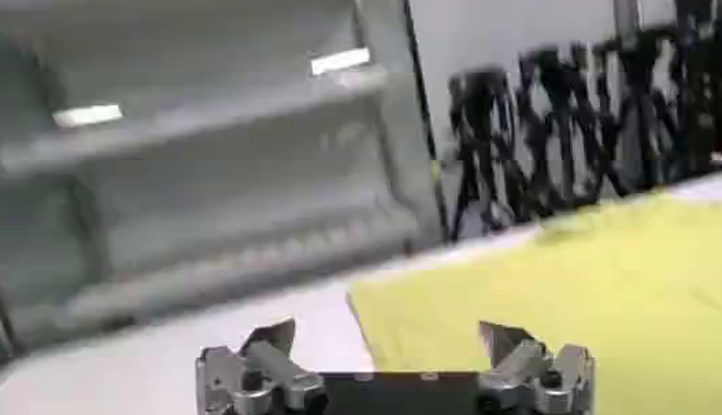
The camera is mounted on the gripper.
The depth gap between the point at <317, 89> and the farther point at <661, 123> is 33 cm.
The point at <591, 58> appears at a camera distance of 151 cm.
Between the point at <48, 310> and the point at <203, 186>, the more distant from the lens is the point at <203, 186>.
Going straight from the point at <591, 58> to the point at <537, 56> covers 38 cm.
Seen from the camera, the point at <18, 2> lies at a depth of 97 cm.
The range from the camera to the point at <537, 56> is 126 cm.
